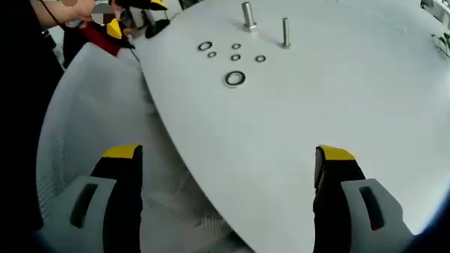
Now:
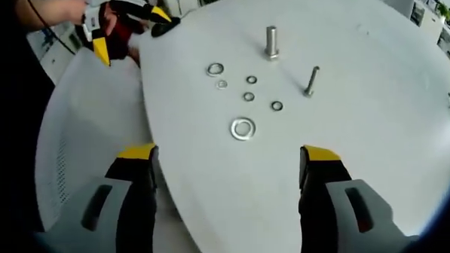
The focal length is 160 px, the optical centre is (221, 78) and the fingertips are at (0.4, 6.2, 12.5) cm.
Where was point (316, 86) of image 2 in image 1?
[292, 40]
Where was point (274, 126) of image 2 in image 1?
[260, 73]
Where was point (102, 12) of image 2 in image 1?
[109, 5]
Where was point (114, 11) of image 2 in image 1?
[118, 7]
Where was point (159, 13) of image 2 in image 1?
[157, 2]
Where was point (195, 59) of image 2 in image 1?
[187, 44]
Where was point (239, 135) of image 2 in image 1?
[231, 84]
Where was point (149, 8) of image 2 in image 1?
out of view
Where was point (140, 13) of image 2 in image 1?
[141, 4]
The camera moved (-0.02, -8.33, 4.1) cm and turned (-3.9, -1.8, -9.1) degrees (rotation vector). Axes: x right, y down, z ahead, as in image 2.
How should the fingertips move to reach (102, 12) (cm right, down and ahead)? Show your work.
Same point in image 1: (109, 5)
Lens distortion: too large to triangulate
Estimated depth ≈ 17.2 cm
Right of the camera ≈ -17.6 cm
Down from the camera ≈ -9.7 cm
Offset = (right, down, depth) − fingertips = (-17.6, -9.7, 17.2) − (0.4, 6.2, 12.5) = (-18.0, -15.9, 4.7) cm
Between the fingers? no
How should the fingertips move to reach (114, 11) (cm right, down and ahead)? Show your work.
Same point in image 1: (118, 7)
Lens distortion: too large to triangulate
Estimated depth ≈ 19.9 cm
Right of the camera ≈ -17.4 cm
Down from the camera ≈ -10.7 cm
Offset = (right, down, depth) − fingertips = (-17.4, -10.7, 19.9) − (0.4, 6.2, 12.5) = (-17.8, -16.9, 7.4) cm
Between the fingers? no
